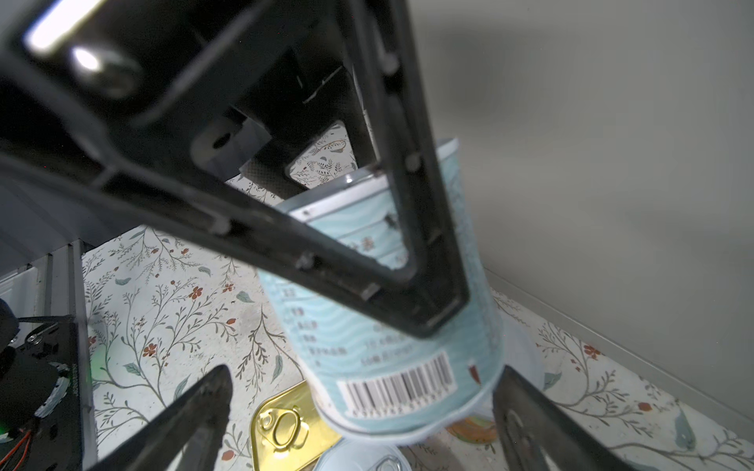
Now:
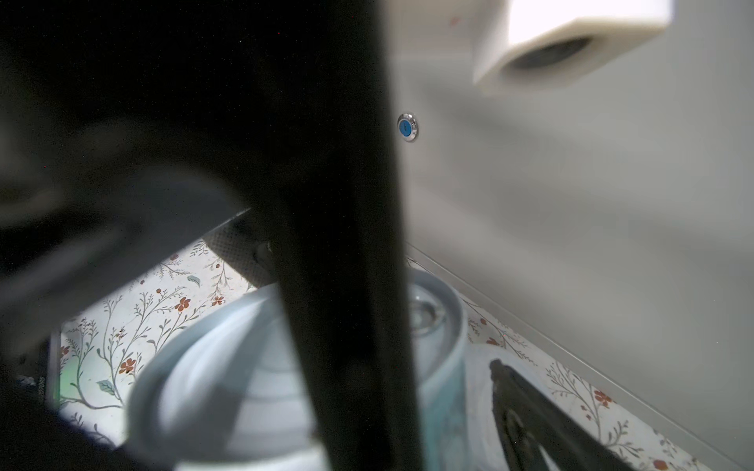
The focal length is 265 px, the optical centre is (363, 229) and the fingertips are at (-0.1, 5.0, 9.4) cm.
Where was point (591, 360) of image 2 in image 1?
[581, 318]
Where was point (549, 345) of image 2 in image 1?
[542, 307]
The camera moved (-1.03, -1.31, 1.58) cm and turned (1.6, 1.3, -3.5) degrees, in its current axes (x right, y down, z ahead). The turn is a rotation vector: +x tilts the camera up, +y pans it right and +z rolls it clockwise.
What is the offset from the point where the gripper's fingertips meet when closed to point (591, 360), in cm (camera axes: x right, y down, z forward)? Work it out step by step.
Match in image 1: (581, 318)
Lens distortion: small
With the camera's turn undone = (581, 318) rotated by (-1.6, -1.3, 3.5) degrees = (567, 338)
Shift in x = 567 - 591 = -24 px
Pixels from centre = 567 - 363 = 204 px
Depth = (focal length * move right - pixels from centre * move ahead) / shift = (265 * (-1.03) - 204 * 1.58) / (-24) = (-272.95 - 322.32) / (-24) = -595.27 / (-24) = 24.8 cm
Right of the camera: about 21.5 cm
Down from the camera: about 11.5 cm
Offset = (right, down, depth) - fingertips = (21.5, 11.5, 24.8) - (-0.1, 5.0, 9.4) = (21.6, 6.5, 15.4) cm
If I closed now, would that point be between the fingertips? no
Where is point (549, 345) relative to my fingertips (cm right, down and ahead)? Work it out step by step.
Match in image 1: (542, 307)
Lens distortion: small, but non-square pixels can throw off triangulation
Depth: about 26.5 cm
Right of the camera: about 18.8 cm
Down from the camera: about 10.9 cm
Offset = (right, down, depth) - fingertips = (18.8, 10.9, 26.5) - (-0.1, 5.0, 9.4) = (18.9, 5.9, 17.1) cm
If I closed now, would that point be between the fingertips? no
